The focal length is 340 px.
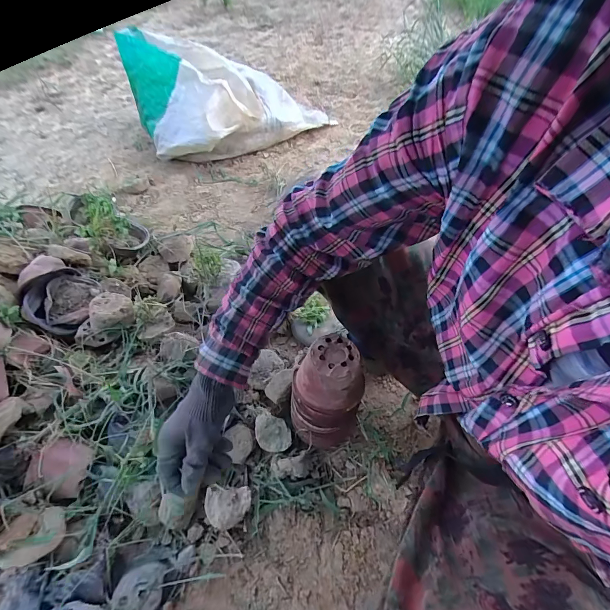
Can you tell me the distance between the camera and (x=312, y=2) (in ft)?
4.880

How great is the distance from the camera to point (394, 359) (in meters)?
0.499

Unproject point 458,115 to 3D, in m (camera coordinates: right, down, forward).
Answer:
(0.088, -0.109, 0.196)

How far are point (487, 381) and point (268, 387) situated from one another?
15.73 inches

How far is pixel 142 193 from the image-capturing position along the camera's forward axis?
1066 mm

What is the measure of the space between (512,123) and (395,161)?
0.079m

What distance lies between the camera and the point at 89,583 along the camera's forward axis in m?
0.444

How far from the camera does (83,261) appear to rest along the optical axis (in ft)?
2.374

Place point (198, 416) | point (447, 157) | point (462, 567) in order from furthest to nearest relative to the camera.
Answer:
point (198, 416) → point (462, 567) → point (447, 157)

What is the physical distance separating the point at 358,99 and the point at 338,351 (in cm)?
118.4

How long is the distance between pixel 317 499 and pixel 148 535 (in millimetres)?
259

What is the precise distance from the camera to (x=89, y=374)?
59.8 centimetres

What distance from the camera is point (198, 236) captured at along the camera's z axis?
873mm

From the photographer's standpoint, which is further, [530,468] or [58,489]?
[58,489]

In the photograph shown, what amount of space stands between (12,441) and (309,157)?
1032 mm

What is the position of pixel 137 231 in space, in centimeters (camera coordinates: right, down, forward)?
(-41.3, -18.1, 84.2)

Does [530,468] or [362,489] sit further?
[362,489]

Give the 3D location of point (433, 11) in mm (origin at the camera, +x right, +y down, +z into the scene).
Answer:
(467, -1069, 1245)

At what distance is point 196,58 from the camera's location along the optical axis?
4.147ft

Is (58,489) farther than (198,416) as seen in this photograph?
Yes

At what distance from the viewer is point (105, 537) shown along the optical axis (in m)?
0.497

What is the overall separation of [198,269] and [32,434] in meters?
0.368

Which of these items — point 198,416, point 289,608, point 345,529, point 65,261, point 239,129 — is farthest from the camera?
point 239,129
